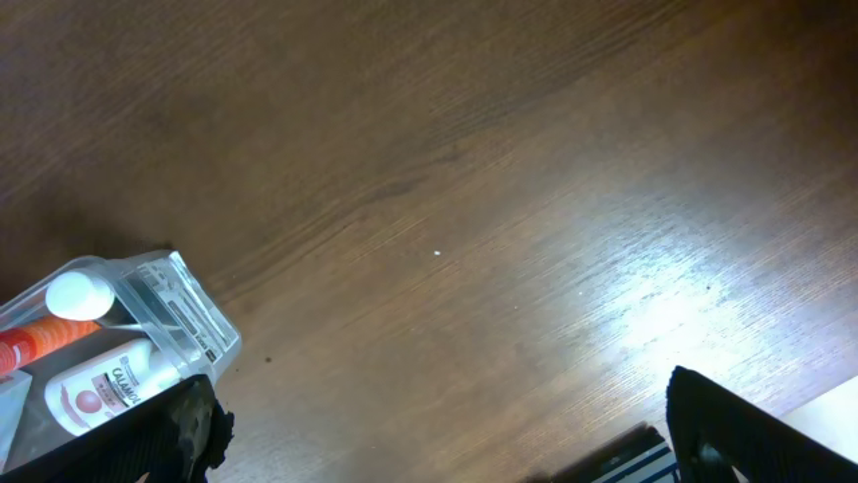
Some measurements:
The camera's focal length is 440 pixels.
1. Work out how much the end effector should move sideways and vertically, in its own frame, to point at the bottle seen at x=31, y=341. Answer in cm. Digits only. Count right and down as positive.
(-27.7, 11.9)
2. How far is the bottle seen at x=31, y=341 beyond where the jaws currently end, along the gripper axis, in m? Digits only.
0.172
